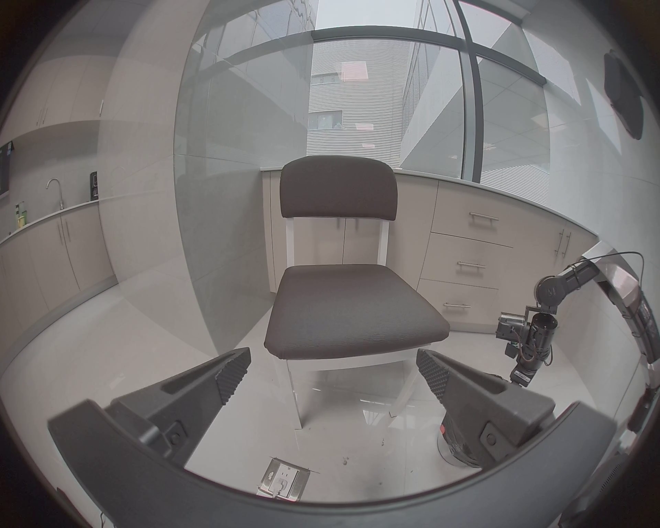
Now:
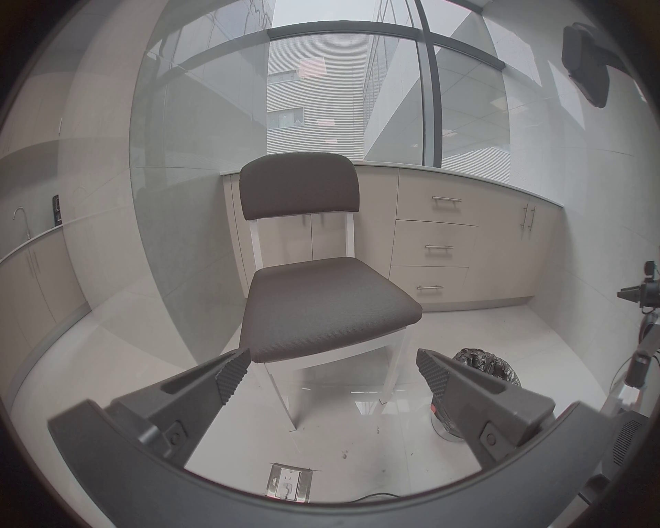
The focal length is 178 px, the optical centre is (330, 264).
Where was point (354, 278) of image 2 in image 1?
[384, 287]
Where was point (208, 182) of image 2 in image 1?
[247, 176]
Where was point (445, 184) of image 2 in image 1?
[482, 200]
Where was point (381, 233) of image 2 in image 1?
[414, 244]
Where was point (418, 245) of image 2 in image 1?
[450, 261]
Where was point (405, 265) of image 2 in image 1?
[434, 279]
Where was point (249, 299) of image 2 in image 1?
[278, 295]
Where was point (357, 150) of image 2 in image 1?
[393, 158]
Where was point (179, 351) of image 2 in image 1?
[201, 336]
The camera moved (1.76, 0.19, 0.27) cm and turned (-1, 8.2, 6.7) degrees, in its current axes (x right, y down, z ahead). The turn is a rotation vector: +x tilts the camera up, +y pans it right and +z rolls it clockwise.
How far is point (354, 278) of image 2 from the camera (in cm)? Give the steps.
Match in image 1: (384, 287)
Lens distortion: small
Corrected for the turn = (384, 287) rotated by (1, -8.2, -6.7) degrees = (359, 278)
Disparity in x = 359 - 354 = 5 px, too small to triangulate
Depth ≈ 46.9 cm
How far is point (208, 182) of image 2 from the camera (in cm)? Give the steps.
Match in image 1: (247, 176)
Lens distortion: too large to triangulate
Depth ≈ 60.9 cm
